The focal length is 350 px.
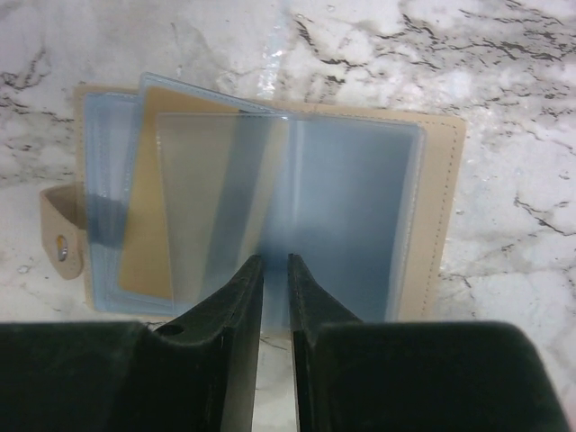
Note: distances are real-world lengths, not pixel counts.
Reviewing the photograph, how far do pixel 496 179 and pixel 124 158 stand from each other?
15.1 centimetres

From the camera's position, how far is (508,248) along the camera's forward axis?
14.6 centimetres

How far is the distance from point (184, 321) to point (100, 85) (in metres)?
0.119

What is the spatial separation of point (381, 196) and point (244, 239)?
0.059 m

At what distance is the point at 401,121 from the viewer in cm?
13.8

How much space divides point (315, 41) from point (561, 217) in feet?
0.397

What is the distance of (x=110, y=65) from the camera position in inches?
5.74

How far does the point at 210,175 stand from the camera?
5.55 inches

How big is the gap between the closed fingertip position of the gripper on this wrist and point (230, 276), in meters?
0.020

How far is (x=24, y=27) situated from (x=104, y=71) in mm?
37

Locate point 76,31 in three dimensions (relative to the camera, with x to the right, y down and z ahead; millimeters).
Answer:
(-88, -77, 144)

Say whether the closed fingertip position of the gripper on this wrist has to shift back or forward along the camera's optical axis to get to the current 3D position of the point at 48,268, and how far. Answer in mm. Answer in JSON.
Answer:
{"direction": "forward", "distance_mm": 22}

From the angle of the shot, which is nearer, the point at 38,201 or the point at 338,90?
the point at 338,90

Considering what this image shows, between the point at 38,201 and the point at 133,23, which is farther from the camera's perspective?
the point at 38,201

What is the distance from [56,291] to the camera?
0.174 meters

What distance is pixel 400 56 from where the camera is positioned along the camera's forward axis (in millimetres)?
134

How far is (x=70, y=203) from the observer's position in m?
0.150

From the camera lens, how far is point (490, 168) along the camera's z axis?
5.51 inches

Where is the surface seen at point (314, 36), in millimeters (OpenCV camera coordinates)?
(9, -70, 136)

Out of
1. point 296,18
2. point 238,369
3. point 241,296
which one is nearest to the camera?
point 238,369

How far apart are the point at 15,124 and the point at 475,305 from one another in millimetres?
219

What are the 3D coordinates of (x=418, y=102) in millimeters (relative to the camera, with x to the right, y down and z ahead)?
(50, -45, 137)

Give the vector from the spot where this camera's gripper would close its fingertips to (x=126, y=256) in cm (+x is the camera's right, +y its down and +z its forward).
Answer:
(-6.5, -0.3, 0.3)

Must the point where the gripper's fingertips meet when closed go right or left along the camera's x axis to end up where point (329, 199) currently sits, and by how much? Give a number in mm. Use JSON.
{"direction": "right", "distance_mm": 22}

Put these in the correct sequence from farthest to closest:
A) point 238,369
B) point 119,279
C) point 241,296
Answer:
point 119,279 → point 241,296 → point 238,369

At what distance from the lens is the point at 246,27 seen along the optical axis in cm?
13.7

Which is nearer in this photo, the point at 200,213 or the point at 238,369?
the point at 238,369
